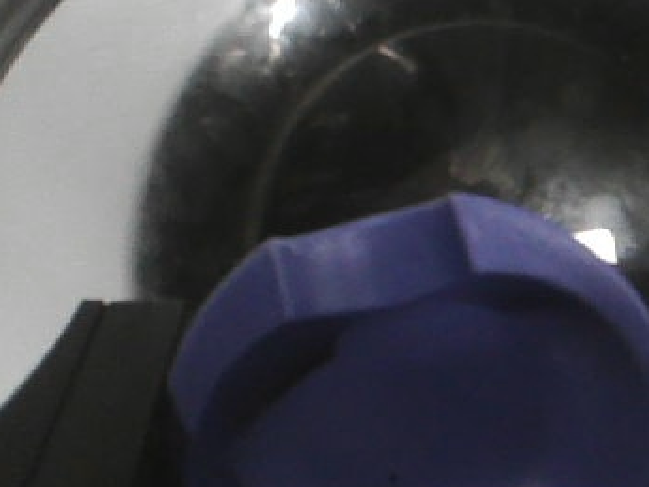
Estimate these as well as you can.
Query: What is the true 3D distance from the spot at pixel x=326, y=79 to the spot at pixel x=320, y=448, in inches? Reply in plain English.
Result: The direct distance between the spot at pixel x=326, y=79 and the spot at pixel x=320, y=448 works out to 4.6 in.
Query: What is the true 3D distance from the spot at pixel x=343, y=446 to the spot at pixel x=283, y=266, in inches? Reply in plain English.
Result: The direct distance between the spot at pixel x=343, y=446 and the spot at pixel x=283, y=266 works out to 0.9 in.
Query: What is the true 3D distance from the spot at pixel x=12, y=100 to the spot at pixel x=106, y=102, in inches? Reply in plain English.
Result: The direct distance between the spot at pixel x=12, y=100 and the spot at pixel x=106, y=102 works out to 1.0 in.
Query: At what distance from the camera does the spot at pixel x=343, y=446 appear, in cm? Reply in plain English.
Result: Along the camera's viewing axis, the spot at pixel x=343, y=446 is 10.0 cm out.
